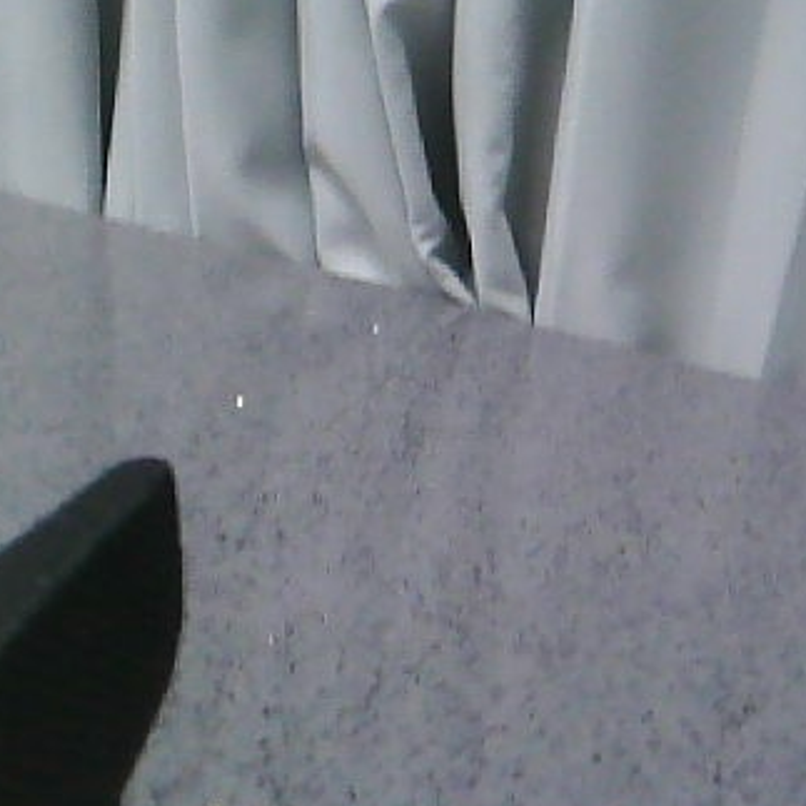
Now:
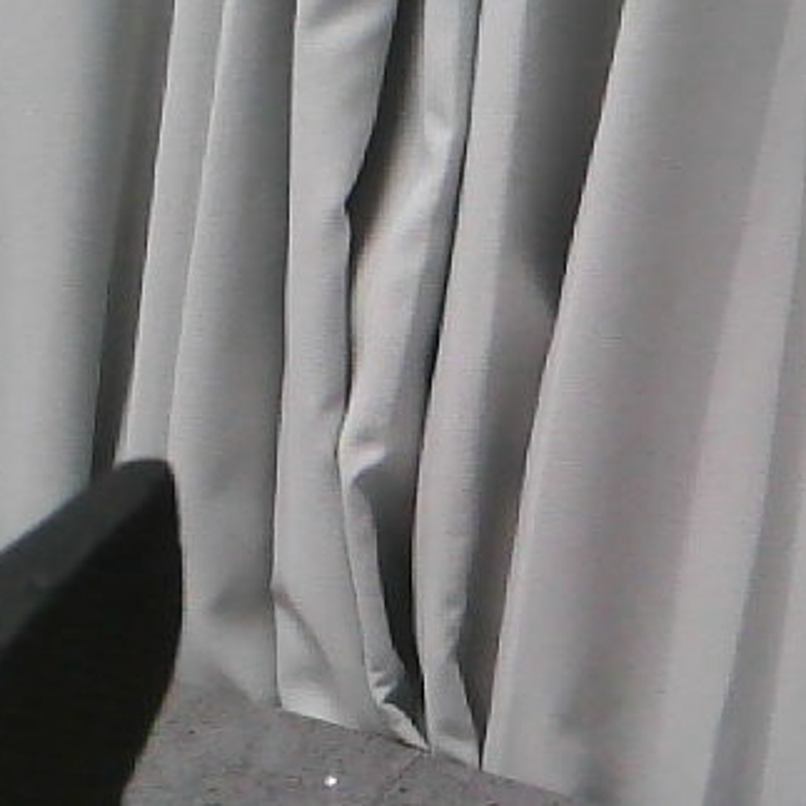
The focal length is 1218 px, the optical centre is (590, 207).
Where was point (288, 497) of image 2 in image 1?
[312, 45]
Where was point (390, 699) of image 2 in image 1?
[435, 254]
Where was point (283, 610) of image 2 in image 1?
[317, 170]
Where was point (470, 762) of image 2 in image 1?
[521, 315]
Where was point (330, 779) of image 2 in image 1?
[376, 328]
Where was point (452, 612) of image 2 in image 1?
[498, 159]
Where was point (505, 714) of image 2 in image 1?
[556, 270]
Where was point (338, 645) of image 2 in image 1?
[377, 201]
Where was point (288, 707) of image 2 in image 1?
[328, 267]
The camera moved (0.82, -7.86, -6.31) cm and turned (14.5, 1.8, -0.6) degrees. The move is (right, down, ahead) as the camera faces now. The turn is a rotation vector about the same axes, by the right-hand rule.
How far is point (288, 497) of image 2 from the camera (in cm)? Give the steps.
Same point in image 1: (312, 45)
Lens distortion: small
With the camera's turn undone = (312, 45) rotated by (-14.5, -1.8, 0.6) degrees = (272, 352)
Disparity in y = 352 - 497 = -145 px
Pixels from centre = 352 - 207 = 145 px
Depth = (focal length * move down - pixels from centre * move ahead) / disparity = (1218 * (-7.86) - 145 * (-6.31)) / (-145) = (-9573.48 - (-914.95)) / (-145) = -8658.53 / (-145) = 59.7 cm
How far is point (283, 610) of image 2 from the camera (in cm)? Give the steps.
Same point in image 1: (317, 170)
Lens distortion: small
With the camera's turn undone = (317, 170) rotated by (-14.5, -1.8, 0.6) degrees = (268, 481)
Disparity in y = 481 - 610 = -129 px
Pixels from centre = 481 - 207 = 274 px
Depth = (focal length * move down - pixels from centre * move ahead) / disparity = (1218 * (-7.86) - 274 * (-6.31)) / (-129) = (-9573.48 - (-1728.94)) / (-129) = -7844.54 / (-129) = 60.8 cm
